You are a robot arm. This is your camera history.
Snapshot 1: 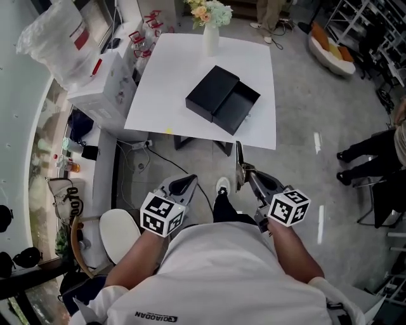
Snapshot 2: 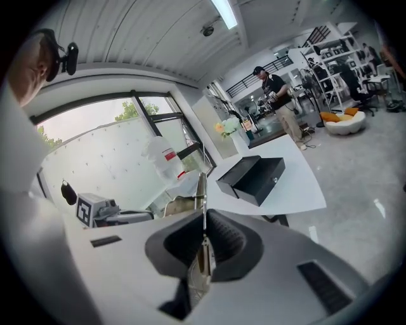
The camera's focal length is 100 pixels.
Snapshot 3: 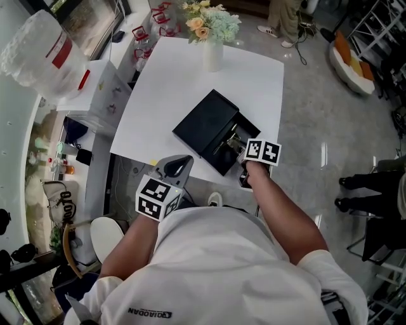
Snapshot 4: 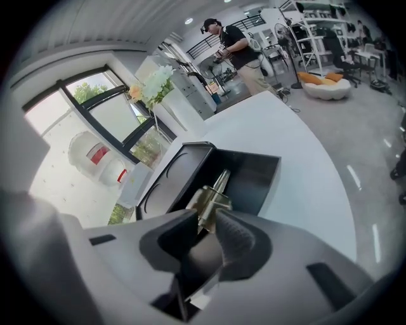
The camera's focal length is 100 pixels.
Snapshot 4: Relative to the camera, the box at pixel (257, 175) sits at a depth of 15.9 centimetres.
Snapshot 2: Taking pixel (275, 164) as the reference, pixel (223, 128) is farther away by 26.8 centimetres.
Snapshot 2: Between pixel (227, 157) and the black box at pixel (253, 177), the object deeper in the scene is pixel (227, 157).
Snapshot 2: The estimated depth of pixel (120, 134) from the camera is 106.0 centimetres.
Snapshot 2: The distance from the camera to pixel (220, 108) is 205.5 centimetres.
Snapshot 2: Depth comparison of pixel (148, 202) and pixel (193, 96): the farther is pixel (193, 96).
